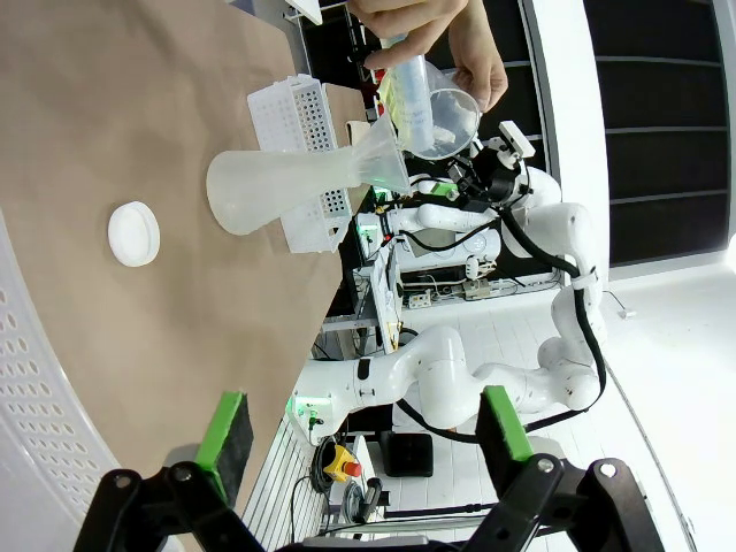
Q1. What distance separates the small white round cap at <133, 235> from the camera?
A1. 302 mm

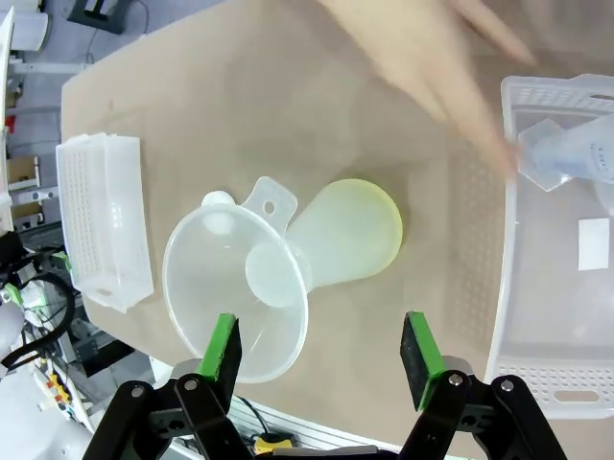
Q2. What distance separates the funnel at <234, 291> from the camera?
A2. 230 mm

